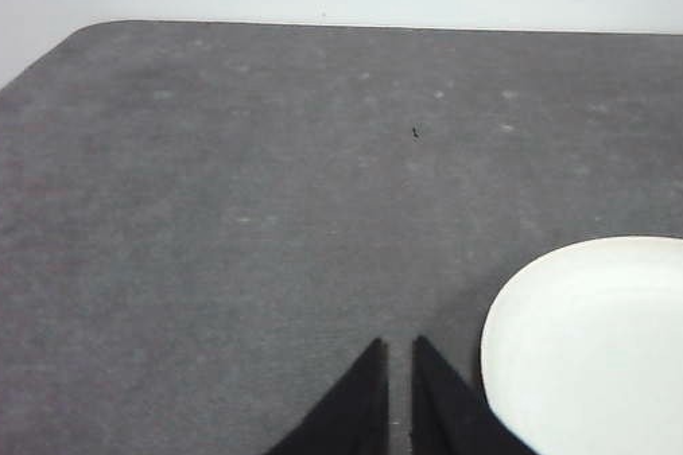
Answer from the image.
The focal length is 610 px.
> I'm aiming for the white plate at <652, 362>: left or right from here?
right
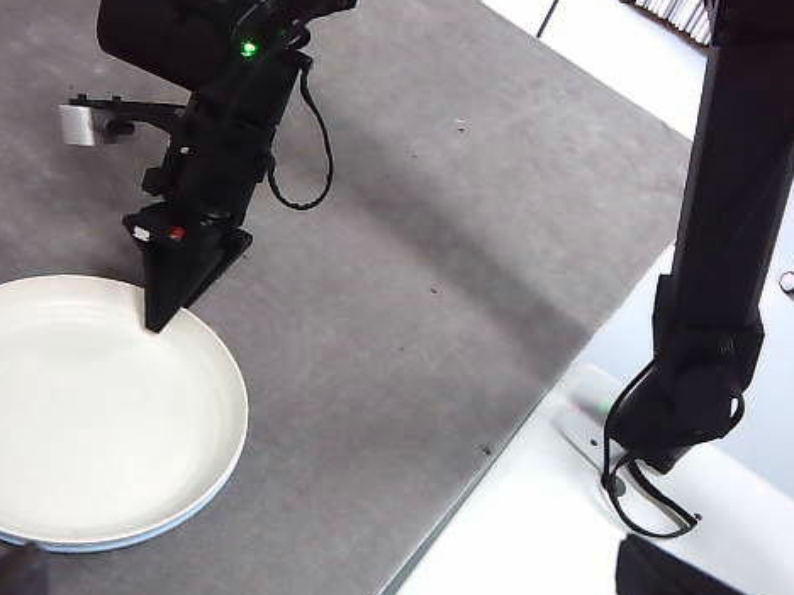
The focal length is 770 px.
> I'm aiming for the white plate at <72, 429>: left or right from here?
left
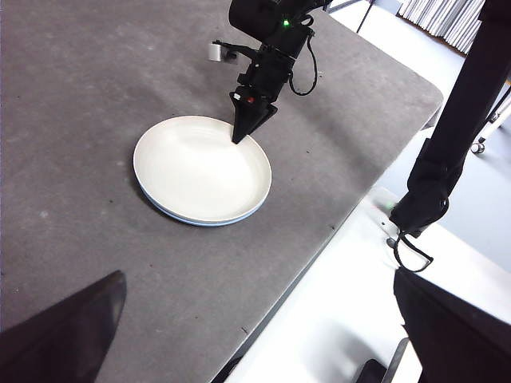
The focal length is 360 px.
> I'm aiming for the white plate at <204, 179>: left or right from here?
left
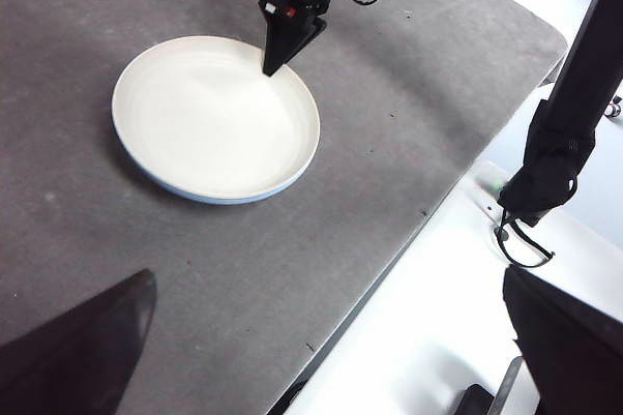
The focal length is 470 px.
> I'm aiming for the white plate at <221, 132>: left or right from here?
left
